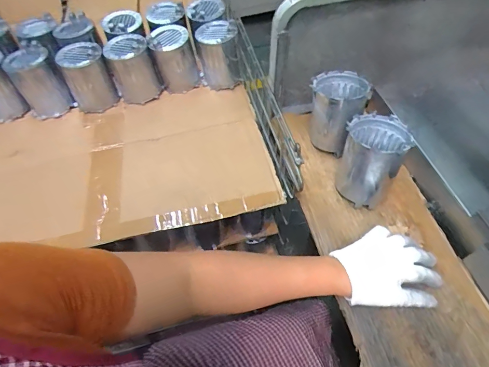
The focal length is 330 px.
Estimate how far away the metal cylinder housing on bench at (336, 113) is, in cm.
61.1
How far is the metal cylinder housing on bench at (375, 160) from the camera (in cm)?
54.9
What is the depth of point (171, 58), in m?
0.712
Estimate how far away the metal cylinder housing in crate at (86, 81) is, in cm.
72.3
